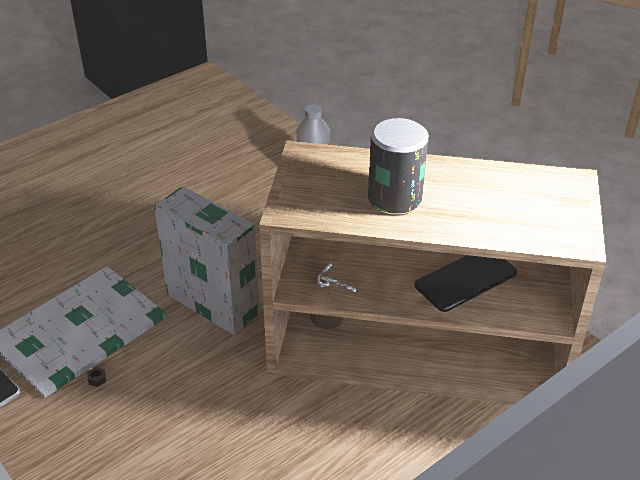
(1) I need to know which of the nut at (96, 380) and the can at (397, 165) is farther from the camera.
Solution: nut
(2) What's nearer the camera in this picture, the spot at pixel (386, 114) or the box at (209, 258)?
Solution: box at (209, 258)
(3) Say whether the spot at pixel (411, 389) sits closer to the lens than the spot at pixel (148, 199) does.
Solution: Yes.
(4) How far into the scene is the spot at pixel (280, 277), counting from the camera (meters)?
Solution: 1.36
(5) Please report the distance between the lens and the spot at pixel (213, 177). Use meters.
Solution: 1.80
